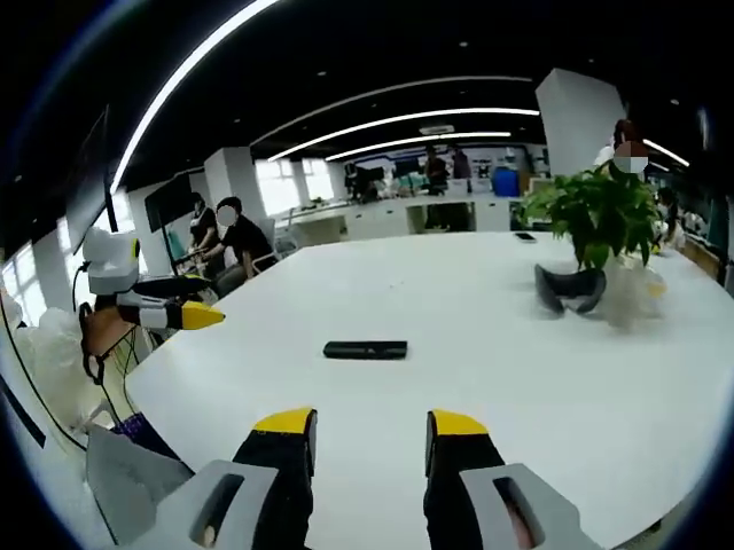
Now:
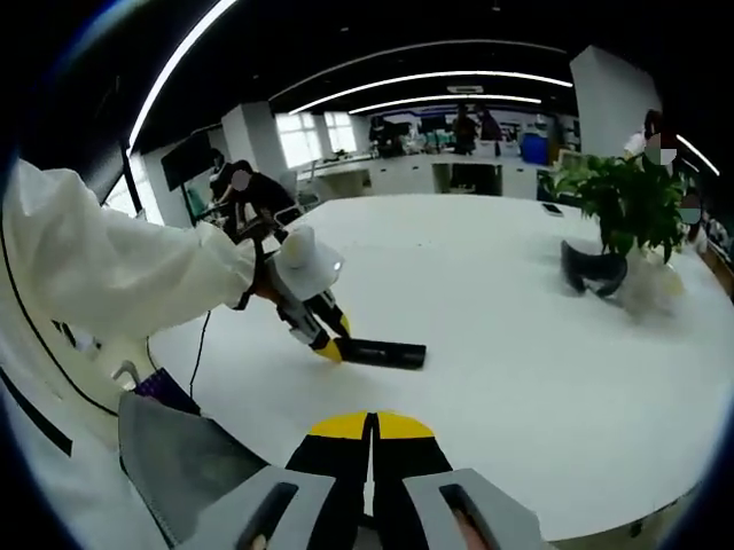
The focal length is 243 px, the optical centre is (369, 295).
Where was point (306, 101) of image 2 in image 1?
[286, 147]
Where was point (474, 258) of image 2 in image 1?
[448, 293]
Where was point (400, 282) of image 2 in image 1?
[373, 323]
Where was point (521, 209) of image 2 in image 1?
[494, 241]
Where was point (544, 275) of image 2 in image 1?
[521, 302]
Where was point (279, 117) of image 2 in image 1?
[259, 163]
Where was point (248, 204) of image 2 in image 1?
[229, 248]
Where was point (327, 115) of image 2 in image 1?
[305, 162]
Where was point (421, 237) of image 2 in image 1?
[394, 278]
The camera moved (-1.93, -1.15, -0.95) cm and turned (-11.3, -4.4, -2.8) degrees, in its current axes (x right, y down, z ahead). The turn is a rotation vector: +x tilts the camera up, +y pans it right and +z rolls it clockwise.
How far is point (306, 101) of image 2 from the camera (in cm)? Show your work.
Match in image 1: (286, 147)
Lens distortion: too large to triangulate
Depth by eye ≈ 322.0 cm
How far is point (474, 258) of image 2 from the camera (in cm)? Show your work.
Match in image 1: (448, 293)
Lens distortion: too large to triangulate
Depth by eye ≈ 53.5 cm
